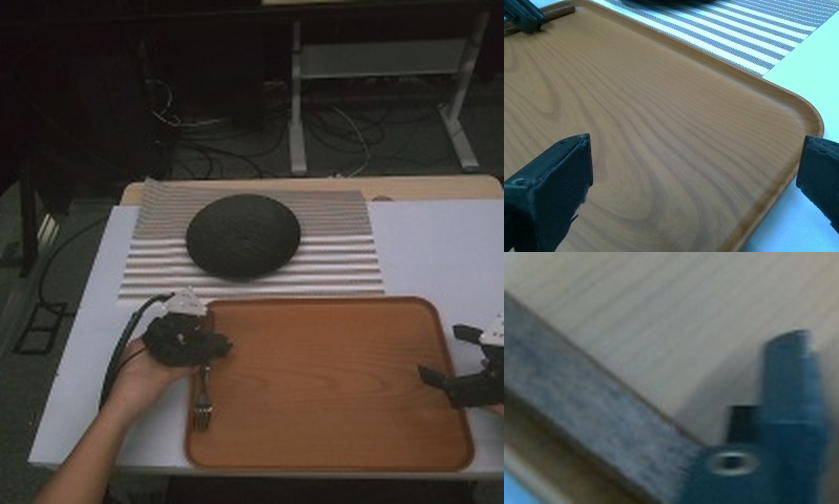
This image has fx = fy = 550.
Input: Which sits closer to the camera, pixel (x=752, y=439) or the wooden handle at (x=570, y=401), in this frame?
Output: pixel (x=752, y=439)
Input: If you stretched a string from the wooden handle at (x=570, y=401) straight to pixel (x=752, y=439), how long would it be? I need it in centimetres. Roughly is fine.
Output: 4
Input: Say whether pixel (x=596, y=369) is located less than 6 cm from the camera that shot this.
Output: no
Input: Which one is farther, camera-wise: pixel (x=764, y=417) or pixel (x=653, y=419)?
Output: pixel (x=653, y=419)
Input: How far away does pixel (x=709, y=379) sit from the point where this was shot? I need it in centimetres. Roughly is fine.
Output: 12
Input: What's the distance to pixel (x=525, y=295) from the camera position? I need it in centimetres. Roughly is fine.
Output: 12
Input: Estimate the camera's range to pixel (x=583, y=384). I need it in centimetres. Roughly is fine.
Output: 11
